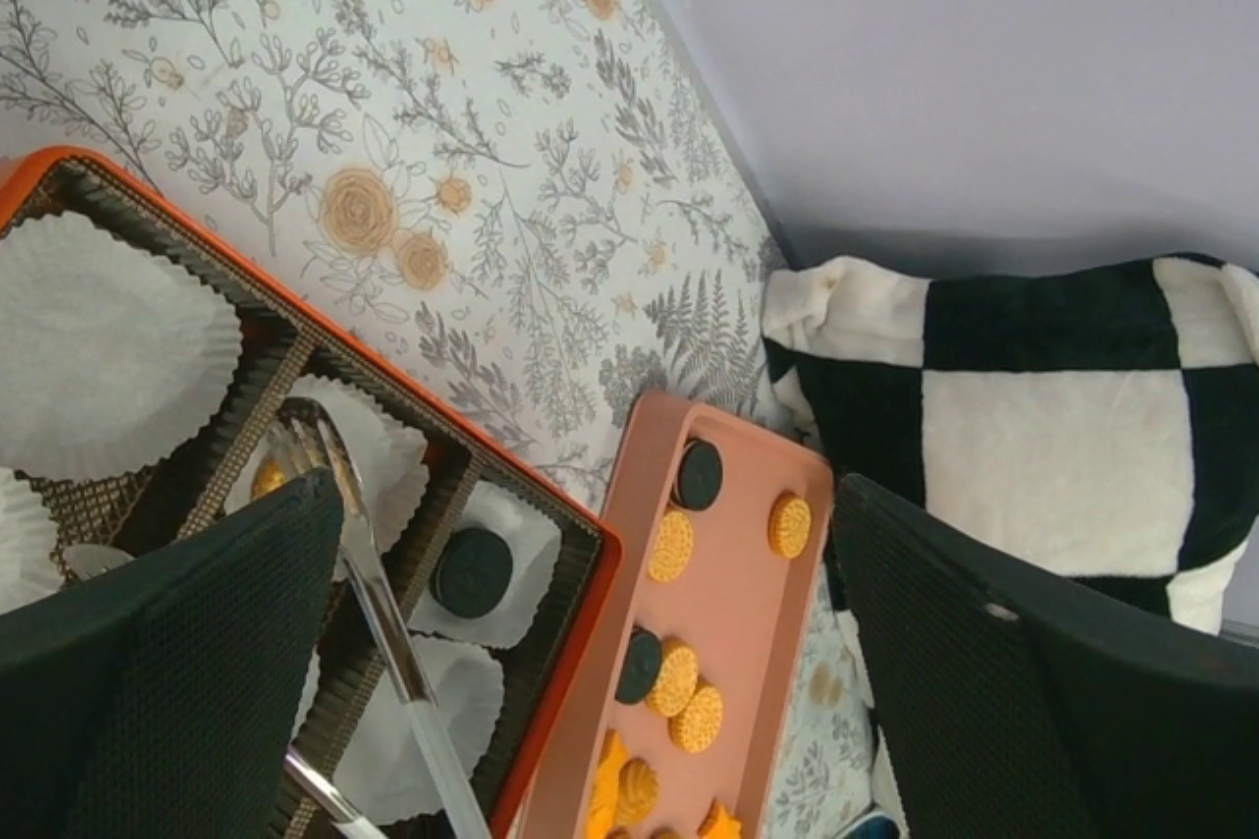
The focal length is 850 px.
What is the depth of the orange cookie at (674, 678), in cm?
53.6
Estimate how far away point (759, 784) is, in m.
0.64
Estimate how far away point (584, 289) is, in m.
0.50
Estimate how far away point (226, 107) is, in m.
0.34
